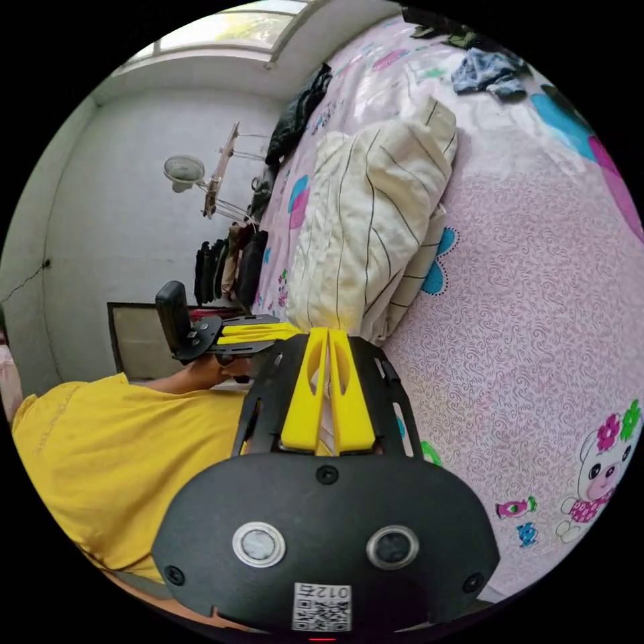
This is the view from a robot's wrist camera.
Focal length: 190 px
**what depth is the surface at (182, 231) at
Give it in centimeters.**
~128.4 centimeters

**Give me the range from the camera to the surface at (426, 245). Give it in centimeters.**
~16.3 centimeters

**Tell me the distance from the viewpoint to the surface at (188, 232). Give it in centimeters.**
~131.5 centimeters

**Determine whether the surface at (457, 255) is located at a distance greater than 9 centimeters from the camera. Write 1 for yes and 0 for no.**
1

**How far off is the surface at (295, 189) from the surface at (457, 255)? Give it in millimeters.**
~615 millimeters

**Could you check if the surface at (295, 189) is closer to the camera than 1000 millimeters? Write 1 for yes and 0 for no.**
1

